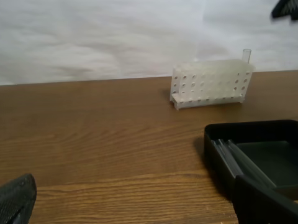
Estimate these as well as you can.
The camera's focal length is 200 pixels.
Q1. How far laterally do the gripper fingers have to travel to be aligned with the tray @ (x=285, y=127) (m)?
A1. 0.26 m to the right.

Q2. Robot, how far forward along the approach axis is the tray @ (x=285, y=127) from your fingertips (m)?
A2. Approximately 0.26 m.

